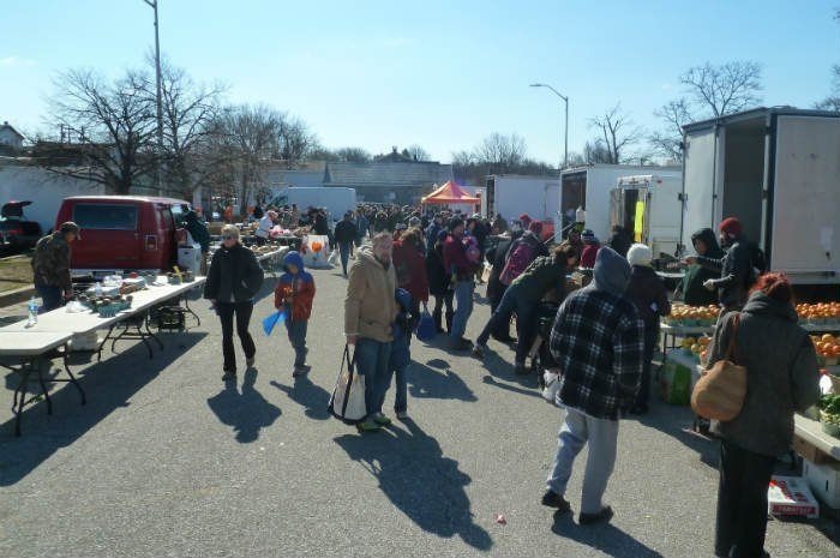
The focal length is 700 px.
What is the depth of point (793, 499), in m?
4.809
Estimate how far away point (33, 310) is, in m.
7.598
